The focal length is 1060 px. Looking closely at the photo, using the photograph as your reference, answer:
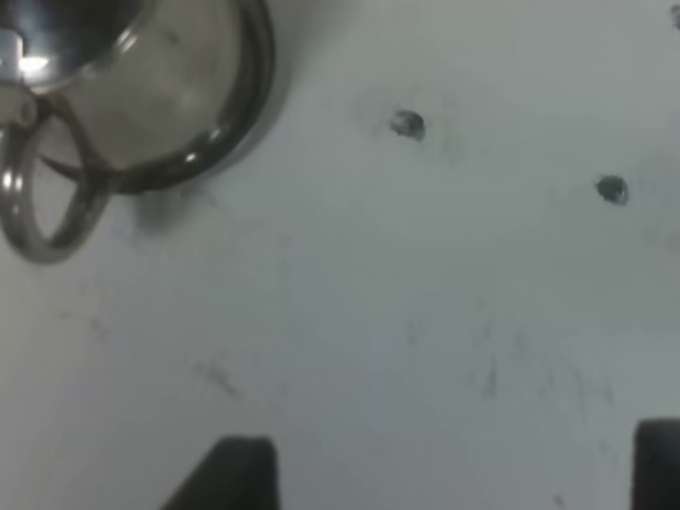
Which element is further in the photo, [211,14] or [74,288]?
[74,288]

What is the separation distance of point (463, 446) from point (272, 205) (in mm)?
101

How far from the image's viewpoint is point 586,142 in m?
0.34

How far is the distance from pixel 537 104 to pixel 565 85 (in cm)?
1.1

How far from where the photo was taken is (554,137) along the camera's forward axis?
1.139 ft

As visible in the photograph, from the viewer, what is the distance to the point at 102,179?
13.37 inches

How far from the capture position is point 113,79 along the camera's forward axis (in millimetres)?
290

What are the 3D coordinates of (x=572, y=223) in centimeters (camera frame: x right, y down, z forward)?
(7.5, -1.0, 34.2)

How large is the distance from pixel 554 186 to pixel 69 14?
161 mm

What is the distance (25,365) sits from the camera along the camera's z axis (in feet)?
1.21

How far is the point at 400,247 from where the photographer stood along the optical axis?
0.35m

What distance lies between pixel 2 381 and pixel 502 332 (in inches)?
6.57

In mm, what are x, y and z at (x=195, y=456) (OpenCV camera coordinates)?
(-46, 65, 353)

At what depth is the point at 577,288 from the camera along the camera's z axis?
0.34 meters

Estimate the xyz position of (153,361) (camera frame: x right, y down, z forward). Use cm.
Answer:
(-6.1, 3.5, 36.0)

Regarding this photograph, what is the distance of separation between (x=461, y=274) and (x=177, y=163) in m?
0.10

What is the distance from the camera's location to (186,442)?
354 millimetres

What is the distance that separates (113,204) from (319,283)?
0.254 ft

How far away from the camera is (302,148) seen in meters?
0.36
